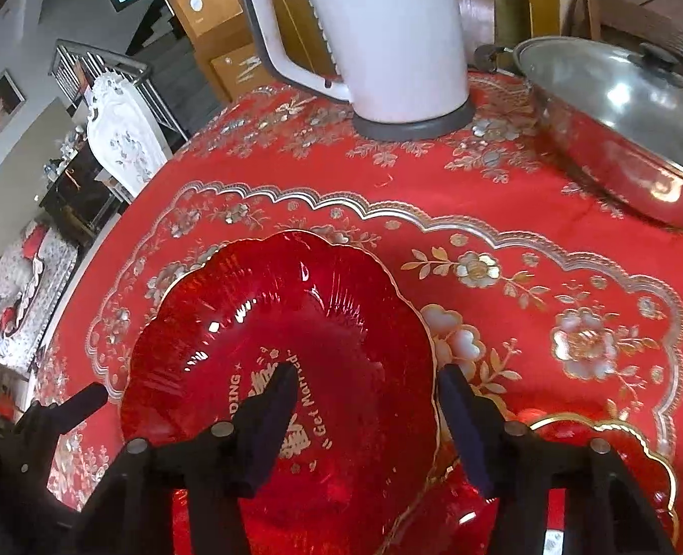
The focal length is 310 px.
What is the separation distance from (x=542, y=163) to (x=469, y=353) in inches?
7.26

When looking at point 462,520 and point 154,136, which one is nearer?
point 462,520

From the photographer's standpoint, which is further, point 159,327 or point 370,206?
point 370,206

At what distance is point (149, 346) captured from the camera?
0.19 meters

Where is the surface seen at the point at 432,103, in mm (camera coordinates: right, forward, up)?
(83, 252, 166)

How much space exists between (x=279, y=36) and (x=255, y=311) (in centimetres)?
24.5

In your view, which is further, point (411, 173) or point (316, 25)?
point (316, 25)

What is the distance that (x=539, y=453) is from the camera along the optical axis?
58 mm

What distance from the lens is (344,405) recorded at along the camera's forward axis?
167 mm

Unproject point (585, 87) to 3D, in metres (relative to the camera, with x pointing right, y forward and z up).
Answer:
(0.234, 0.189, 0.194)

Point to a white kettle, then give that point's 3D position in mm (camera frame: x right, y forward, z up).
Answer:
(373, 29), at (22, 197, 209)

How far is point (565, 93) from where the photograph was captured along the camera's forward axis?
193 mm

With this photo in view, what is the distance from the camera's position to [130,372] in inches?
6.91

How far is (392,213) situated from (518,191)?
0.10m

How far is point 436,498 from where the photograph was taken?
11.7 centimetres

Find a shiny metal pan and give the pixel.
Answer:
[645,144]

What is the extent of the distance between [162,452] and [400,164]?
0.27 m

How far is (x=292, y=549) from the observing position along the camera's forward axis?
0.397ft

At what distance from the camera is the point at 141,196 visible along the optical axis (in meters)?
0.46
